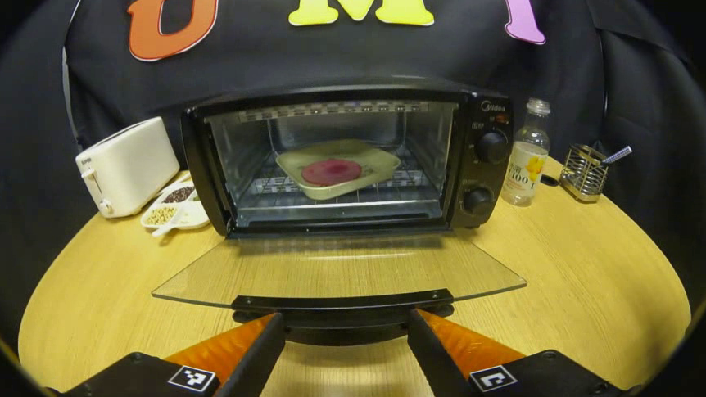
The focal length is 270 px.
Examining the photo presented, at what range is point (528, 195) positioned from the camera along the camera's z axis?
351 mm

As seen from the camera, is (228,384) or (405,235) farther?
(405,235)

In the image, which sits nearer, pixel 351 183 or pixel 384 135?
pixel 351 183

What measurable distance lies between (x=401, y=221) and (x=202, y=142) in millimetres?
242

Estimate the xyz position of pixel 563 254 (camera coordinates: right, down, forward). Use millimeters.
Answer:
(287, 84, 264)

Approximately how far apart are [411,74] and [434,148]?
0.33 m

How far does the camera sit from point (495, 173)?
254mm

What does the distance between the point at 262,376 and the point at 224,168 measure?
9.97 inches

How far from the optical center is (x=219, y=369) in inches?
2.88

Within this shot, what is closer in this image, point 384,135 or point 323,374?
point 323,374

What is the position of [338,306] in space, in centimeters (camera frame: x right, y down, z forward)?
(-0.9, 7.5, 14.8)

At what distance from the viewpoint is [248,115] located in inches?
8.83

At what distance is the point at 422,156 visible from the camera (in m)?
0.36

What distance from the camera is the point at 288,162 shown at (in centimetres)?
38.5

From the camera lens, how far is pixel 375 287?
25.4 centimetres

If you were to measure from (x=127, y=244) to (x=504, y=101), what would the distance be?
0.57 metres

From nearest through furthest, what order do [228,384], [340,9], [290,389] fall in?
1. [228,384]
2. [290,389]
3. [340,9]

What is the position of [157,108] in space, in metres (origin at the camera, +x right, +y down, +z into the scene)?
(-0.488, -0.264, 0.485)

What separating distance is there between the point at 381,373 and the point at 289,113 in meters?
0.27

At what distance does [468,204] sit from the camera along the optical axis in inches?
10.83

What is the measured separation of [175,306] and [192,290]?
0.105 ft

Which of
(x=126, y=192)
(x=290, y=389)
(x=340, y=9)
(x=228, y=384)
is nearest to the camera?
(x=228, y=384)

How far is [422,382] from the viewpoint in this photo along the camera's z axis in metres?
0.15
